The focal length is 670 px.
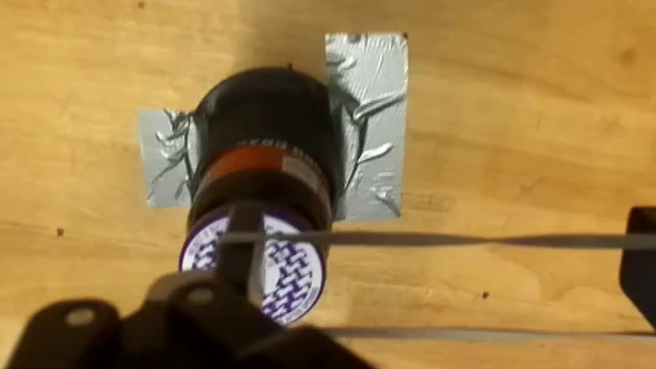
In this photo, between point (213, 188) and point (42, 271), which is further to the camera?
point (42, 271)

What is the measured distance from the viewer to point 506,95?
1.326 ft

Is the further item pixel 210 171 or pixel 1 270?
pixel 1 270

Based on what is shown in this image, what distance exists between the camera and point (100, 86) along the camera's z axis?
1.322 feet

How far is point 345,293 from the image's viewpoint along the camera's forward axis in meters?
0.47

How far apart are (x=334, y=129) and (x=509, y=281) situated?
0.553 ft

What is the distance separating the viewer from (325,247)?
0.31 metres

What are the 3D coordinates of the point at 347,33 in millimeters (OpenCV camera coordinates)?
(11, -88, 386)

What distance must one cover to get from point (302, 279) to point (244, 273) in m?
0.18

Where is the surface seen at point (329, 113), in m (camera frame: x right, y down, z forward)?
(0.001, -0.042, 0.400)

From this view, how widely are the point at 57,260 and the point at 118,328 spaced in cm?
38.4

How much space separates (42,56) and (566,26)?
0.31m

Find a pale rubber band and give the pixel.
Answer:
(556,242)

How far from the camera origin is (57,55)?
0.39 metres

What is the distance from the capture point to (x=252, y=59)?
0.39 metres

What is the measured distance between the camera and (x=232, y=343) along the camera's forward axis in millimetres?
102

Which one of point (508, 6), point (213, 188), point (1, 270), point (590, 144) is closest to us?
point (213, 188)

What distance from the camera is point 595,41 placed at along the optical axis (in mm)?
387
